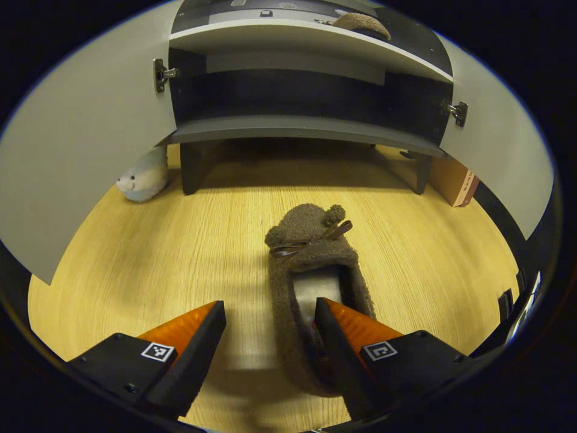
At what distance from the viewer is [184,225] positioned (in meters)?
0.270

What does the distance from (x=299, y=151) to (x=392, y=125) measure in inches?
9.69

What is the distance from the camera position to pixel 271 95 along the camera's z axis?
410mm

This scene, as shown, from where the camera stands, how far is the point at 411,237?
290 millimetres

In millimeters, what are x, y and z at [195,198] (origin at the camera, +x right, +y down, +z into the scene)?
(-168, -39, 318)

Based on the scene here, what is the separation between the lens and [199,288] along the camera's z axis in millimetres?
200

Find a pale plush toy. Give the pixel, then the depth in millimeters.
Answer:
(143, 179), 264 millimeters

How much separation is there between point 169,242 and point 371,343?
11.10 inches

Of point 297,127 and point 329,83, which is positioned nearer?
point 297,127

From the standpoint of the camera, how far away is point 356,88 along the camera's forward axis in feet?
1.340

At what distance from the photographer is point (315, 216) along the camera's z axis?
0.672 feet

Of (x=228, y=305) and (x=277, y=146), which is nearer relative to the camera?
(x=228, y=305)

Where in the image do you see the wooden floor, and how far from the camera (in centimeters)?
[155,264], 21.3 centimeters

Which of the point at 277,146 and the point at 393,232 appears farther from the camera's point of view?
the point at 277,146

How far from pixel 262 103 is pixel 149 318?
0.501 m

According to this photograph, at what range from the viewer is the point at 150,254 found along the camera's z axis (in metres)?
0.223

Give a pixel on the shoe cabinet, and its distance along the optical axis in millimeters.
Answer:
(306, 129), 247 millimeters

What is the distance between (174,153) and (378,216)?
530 mm

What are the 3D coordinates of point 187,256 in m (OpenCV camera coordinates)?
(-0.138, 0.062, 0.231)

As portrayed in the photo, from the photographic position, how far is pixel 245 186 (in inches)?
13.81

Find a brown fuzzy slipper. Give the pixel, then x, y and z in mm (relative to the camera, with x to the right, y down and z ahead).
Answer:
[313, 264], at (21, 45, 153)

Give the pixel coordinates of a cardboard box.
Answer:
(455, 180)
